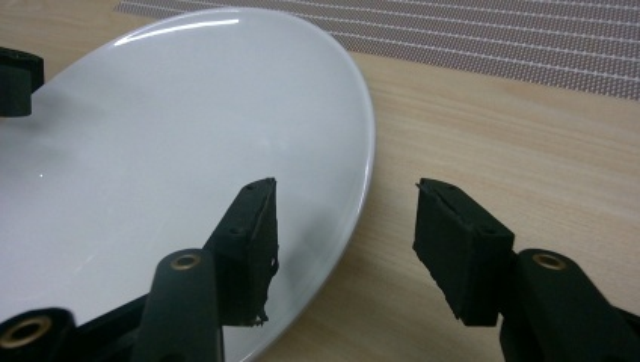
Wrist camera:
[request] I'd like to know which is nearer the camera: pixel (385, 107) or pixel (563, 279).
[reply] The nearer one is pixel (563, 279).
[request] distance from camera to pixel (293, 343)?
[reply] 0.122 meters or so.
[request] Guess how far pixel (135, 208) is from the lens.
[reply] The depth is 0.159 meters.
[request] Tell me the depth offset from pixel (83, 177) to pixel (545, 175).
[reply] That's about -0.041 meters.
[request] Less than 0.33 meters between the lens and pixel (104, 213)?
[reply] Yep.
